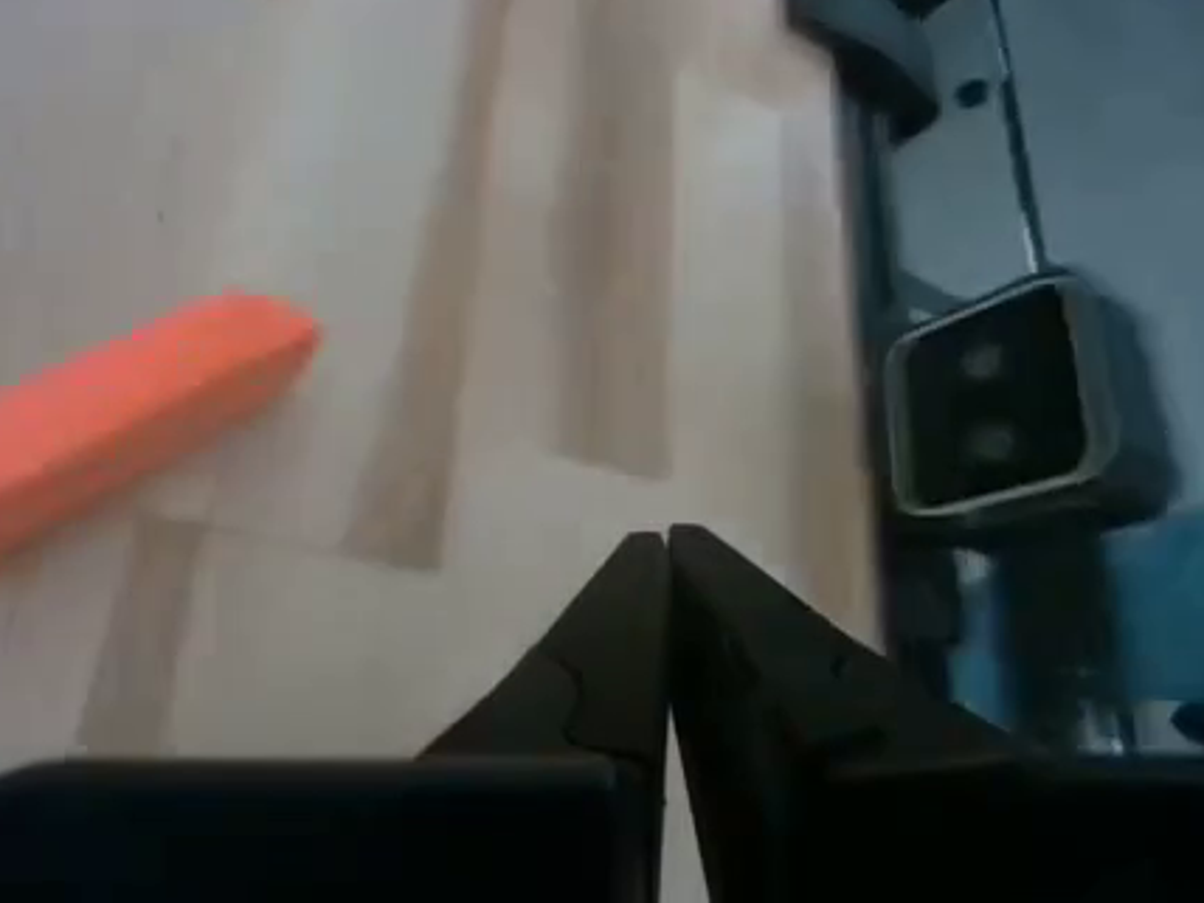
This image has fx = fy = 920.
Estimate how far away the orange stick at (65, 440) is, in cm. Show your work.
Actual span ≈ 1.8 cm
Opposite edges: (35, 374), (94, 504)
Apparent span = sqrt((94 - 35)^2 + (504 - 374)^2) = 143 px
Depth = focal length * actual span / apparent span = 920 * 1.8 / 143 = 11.6 cm
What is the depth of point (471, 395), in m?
0.158
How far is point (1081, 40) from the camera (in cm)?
261.9
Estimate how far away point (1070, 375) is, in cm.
17.0
